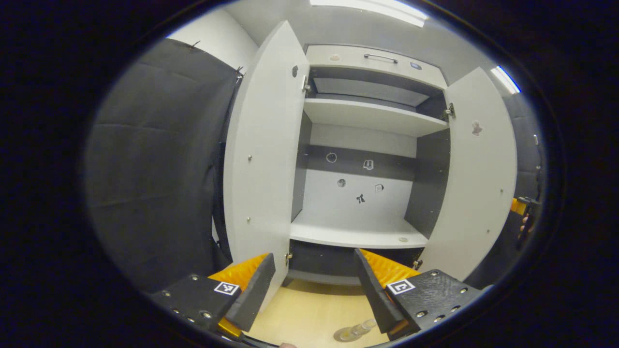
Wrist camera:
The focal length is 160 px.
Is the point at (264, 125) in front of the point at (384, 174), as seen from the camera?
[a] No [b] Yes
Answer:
b
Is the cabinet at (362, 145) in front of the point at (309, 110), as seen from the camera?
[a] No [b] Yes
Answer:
a
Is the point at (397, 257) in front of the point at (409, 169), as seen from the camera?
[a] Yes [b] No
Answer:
a
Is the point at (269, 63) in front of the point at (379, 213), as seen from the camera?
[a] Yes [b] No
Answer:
a
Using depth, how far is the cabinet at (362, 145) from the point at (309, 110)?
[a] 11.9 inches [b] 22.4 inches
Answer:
a
